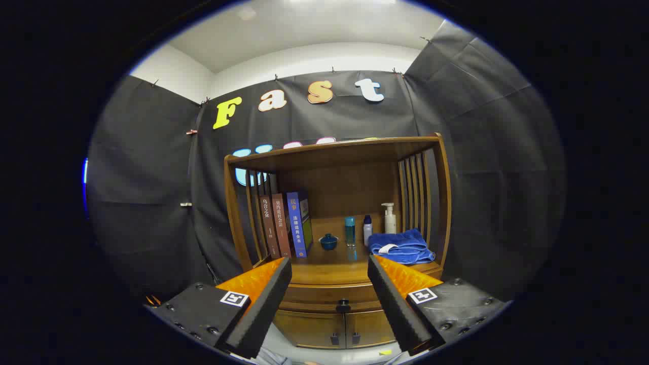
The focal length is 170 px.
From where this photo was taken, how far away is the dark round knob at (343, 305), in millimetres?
319
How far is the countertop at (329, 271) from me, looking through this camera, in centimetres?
41.4
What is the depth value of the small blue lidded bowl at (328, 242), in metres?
0.588
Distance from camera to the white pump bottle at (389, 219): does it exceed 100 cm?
nope
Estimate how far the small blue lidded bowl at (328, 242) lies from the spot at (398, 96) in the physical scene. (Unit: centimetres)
127.6
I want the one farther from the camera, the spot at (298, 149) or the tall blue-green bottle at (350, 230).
tall blue-green bottle at (350, 230)
